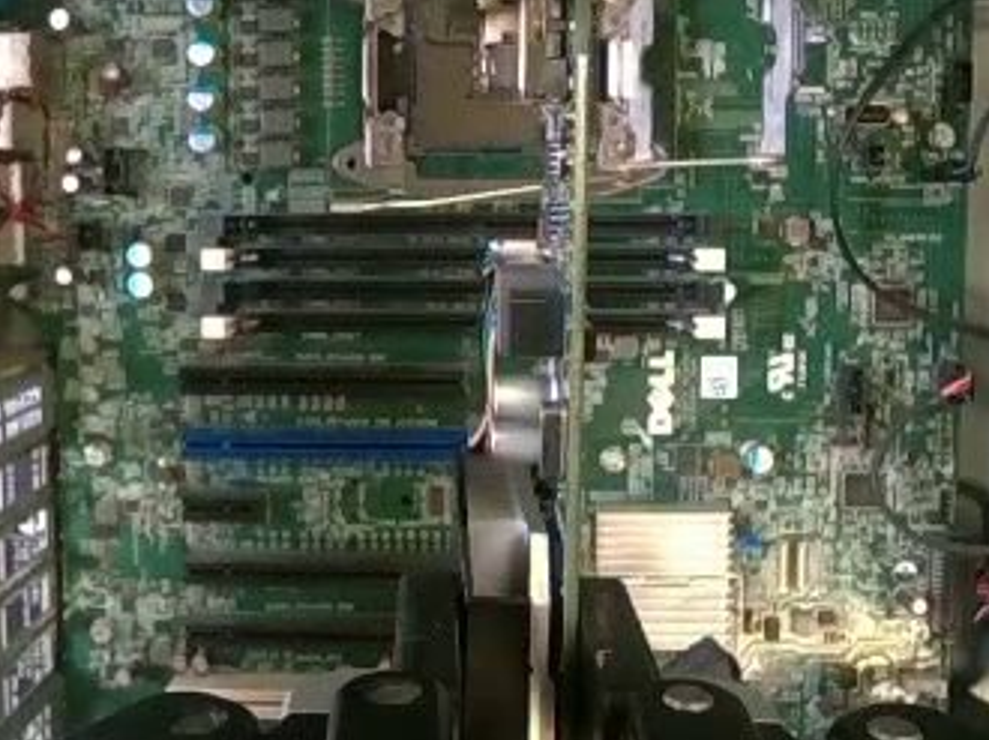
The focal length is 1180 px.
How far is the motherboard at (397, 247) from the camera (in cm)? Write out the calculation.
Actual size ≈ 28.8 cm
Edge pixels: (31, 243), (963, 254)
Apparent size = √((963 - 31)² + (254 - 243)²) = 932 px
Distance from the camera = focal length · actual size / apparent size = 1180 · 28.8 / 932 = 36.5 cm
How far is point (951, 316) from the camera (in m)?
0.359
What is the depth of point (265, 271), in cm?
36.6
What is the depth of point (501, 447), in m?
0.159
